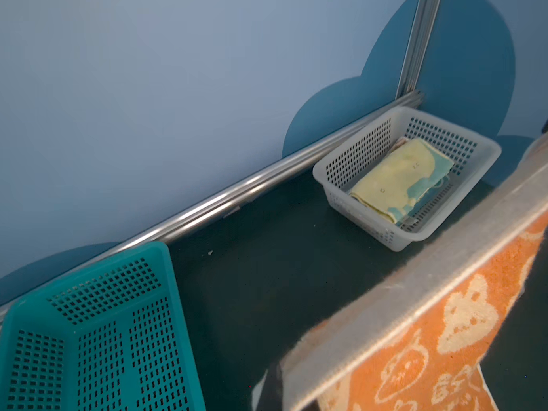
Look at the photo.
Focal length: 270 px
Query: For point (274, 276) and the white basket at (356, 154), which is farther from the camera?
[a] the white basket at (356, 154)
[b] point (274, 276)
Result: a
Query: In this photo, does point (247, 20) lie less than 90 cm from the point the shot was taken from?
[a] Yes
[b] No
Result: a
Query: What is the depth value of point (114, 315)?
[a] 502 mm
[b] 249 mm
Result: a
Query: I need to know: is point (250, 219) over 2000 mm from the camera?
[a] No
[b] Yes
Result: a
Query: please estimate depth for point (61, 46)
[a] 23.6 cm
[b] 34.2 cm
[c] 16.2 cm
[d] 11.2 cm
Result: b
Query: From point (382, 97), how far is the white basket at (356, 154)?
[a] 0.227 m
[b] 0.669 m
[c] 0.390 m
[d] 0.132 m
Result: a
